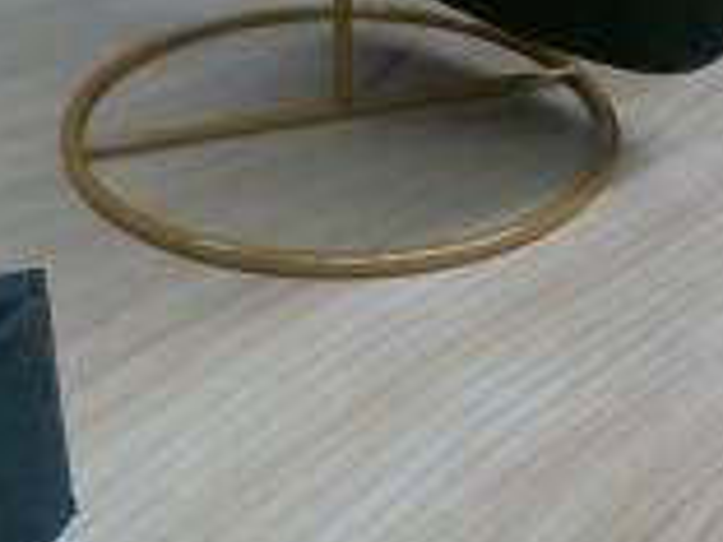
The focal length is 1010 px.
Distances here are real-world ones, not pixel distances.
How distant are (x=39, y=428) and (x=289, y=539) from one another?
92 mm

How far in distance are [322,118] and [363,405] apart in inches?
4.79

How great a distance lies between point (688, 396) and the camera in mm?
203

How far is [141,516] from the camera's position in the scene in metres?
0.180

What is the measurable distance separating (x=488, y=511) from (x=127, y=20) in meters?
0.248

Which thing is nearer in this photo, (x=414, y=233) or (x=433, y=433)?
(x=433, y=433)

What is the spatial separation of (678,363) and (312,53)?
180 mm

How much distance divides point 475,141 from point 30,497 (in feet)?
0.712

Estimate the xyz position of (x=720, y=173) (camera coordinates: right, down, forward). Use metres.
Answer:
(0.101, -0.027, 0.275)

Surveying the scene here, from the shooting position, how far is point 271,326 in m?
0.223

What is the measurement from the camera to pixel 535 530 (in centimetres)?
17.6

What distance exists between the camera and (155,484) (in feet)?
0.614

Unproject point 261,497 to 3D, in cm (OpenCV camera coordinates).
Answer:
(-1.8, 4.1, 18.4)

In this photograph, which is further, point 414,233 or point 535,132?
point 535,132

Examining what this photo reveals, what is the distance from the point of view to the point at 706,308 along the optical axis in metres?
0.226

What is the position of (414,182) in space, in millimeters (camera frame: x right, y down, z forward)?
(15, -24, 271)

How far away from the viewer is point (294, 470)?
0.189 meters

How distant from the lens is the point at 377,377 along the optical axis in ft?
0.686

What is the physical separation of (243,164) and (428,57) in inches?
3.54

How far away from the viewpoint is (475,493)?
183mm

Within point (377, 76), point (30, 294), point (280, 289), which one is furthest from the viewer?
point (377, 76)

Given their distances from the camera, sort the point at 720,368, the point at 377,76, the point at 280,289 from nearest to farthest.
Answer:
the point at 720,368 < the point at 280,289 < the point at 377,76

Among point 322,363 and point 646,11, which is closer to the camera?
point 322,363
